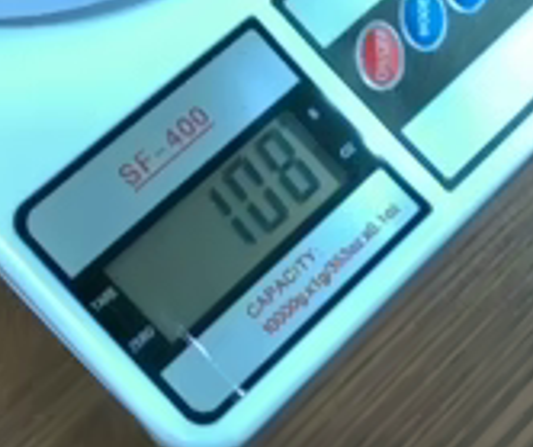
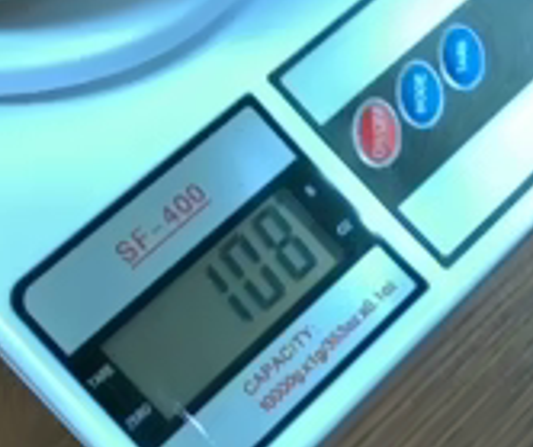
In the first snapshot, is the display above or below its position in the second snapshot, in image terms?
above
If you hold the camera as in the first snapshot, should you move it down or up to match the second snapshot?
up
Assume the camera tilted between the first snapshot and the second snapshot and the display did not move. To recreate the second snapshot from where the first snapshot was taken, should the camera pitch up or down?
up
